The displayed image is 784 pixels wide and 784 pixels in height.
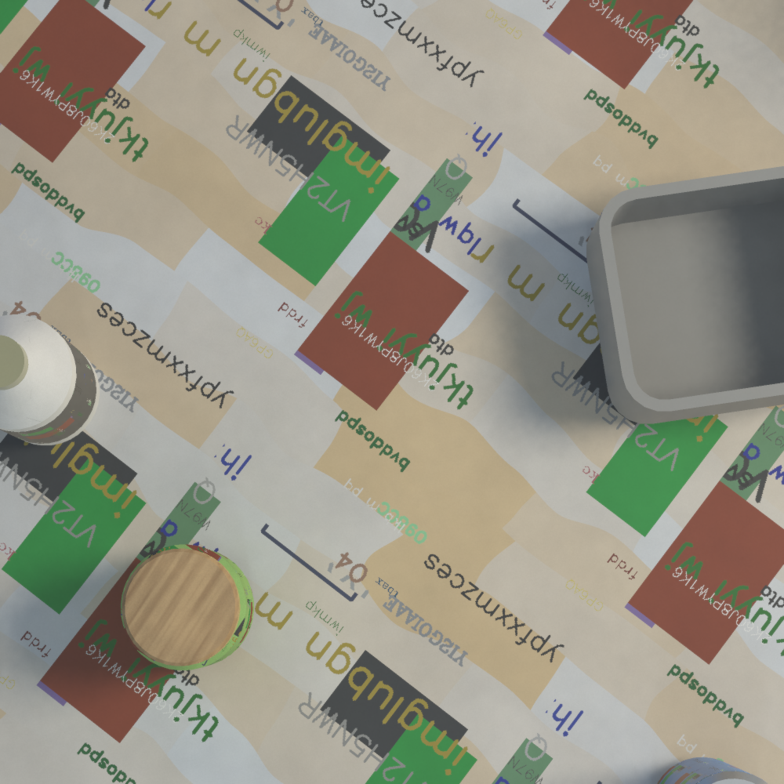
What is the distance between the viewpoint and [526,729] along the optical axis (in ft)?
4.25

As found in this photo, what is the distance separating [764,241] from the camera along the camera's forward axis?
4.355ft

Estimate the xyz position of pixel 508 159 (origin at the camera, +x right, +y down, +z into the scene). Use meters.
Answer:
(0.076, -0.152, 1.336)

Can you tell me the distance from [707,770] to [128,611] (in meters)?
0.35

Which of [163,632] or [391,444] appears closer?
[163,632]

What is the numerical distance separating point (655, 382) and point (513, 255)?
12.3 cm

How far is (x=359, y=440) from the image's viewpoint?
131.6cm

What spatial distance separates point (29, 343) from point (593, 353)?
1.209 feet

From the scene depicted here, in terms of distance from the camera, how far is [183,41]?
1.34 metres

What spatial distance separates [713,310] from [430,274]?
18.4 cm

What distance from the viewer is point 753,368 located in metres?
1.32

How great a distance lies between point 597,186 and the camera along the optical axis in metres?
1.33

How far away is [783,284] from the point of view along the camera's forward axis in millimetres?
1324

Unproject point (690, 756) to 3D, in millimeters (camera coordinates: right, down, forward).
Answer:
(189, 231, 1295)

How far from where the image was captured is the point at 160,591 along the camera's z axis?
3.955 ft

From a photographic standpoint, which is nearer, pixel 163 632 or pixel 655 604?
pixel 163 632

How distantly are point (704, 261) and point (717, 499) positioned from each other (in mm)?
155

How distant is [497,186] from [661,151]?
11.0 centimetres

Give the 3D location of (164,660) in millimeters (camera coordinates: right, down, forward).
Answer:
(-134, 158, 1201)

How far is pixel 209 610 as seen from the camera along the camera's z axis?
1.20 m
